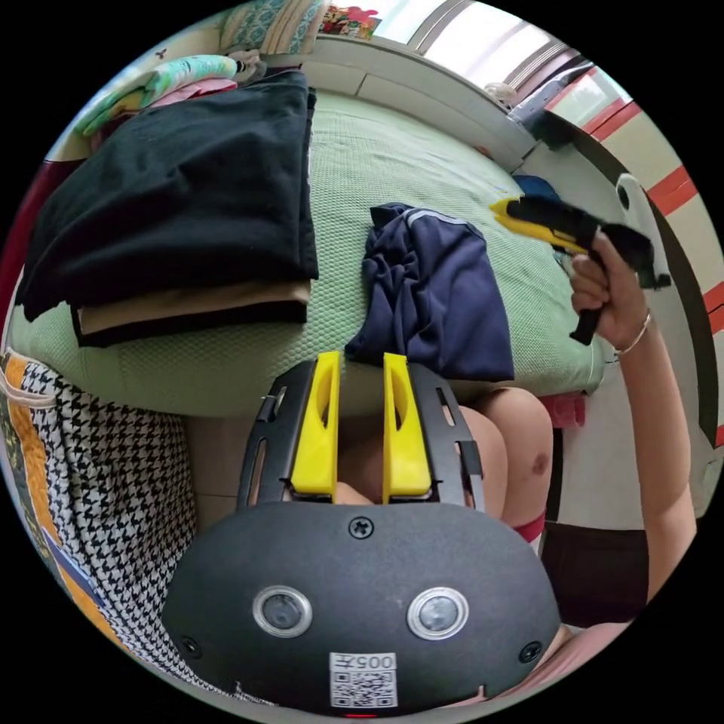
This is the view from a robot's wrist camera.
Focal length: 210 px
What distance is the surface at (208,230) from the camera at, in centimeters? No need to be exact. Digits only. 12
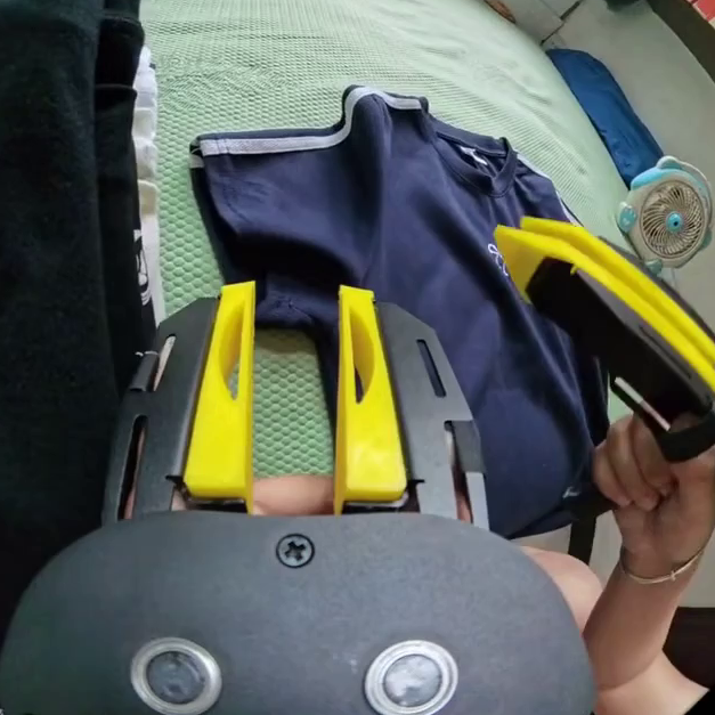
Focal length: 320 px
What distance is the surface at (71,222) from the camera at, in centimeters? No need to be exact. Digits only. 8
